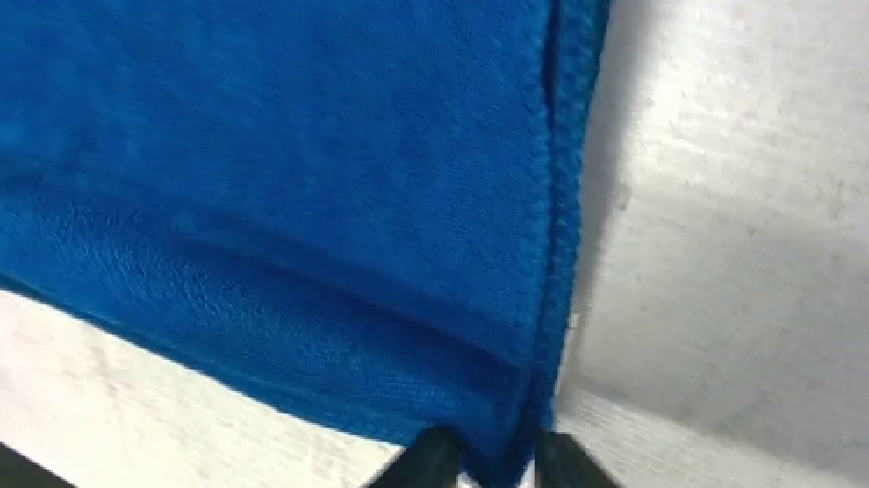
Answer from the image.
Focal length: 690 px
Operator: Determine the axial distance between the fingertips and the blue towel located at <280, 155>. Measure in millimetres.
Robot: 51
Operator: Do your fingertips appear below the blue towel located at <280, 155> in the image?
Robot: yes
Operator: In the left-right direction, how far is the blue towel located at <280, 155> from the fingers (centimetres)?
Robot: 4.6 left
